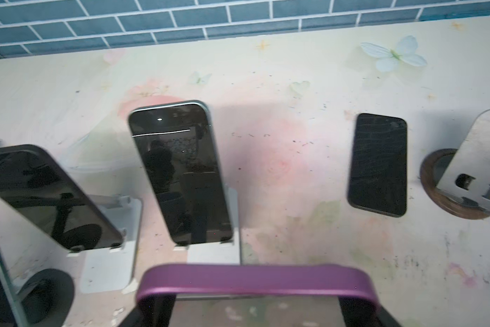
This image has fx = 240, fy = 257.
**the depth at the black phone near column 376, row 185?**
32.2 centimetres, roughly.

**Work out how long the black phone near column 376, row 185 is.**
I make the black phone near column 376, row 185 about 14.7 centimetres.

